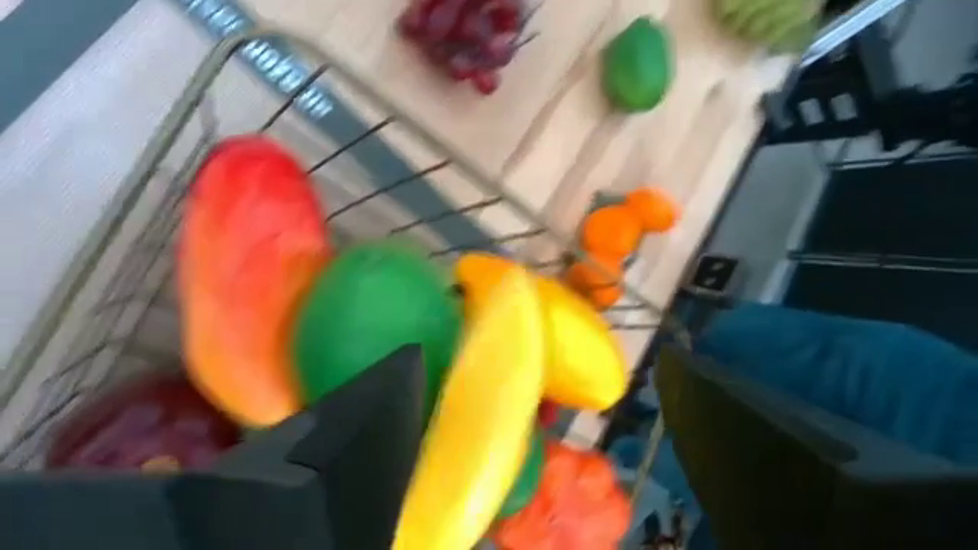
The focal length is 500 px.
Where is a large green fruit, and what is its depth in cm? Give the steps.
Position in the image: (382, 304)
Edges: (299, 315), (459, 334)
Size in pixels = sqrt((459 - 299)**2 + (334 - 315)**2) = 161 px
Physical size ~ 5.7 cm
Distance from the camera = focal length * physical size / size in pixels = 500 * 5.7 / 161 = 17.7 cm
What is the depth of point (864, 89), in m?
0.672
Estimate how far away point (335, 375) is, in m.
0.167
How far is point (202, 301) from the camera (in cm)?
18.8
